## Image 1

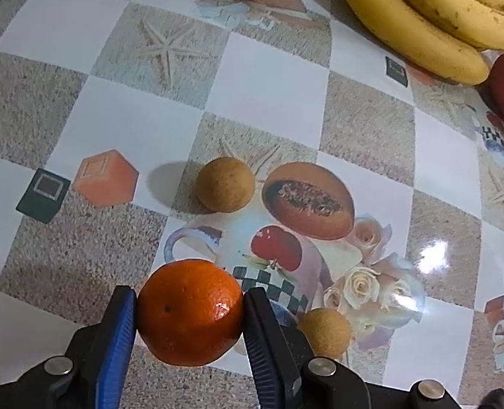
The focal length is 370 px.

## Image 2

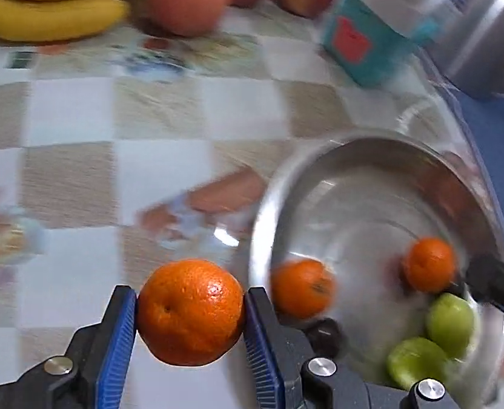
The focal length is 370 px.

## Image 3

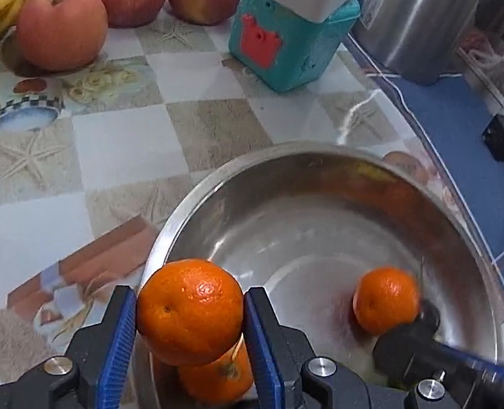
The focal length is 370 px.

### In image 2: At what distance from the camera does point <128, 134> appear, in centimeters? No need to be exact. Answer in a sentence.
The z-distance from the camera to point <128, 134> is 24 cm.

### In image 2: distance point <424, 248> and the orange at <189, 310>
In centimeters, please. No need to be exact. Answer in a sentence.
Taking depth into account, point <424, 248> and the orange at <189, 310> are 20 cm apart.

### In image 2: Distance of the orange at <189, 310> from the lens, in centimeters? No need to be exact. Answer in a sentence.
The picture puts the orange at <189, 310> at a depth of 11 cm.

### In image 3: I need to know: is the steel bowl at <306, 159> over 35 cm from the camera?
No.

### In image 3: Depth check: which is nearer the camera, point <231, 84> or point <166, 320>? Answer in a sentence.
Comparing how far point <231, 84> and point <166, 320> are from the camera, the nearer is point <166, 320>.

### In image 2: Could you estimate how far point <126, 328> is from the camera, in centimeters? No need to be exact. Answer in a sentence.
The camera depth at point <126, 328> is 10 cm.

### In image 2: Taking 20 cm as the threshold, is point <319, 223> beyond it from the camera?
Yes.

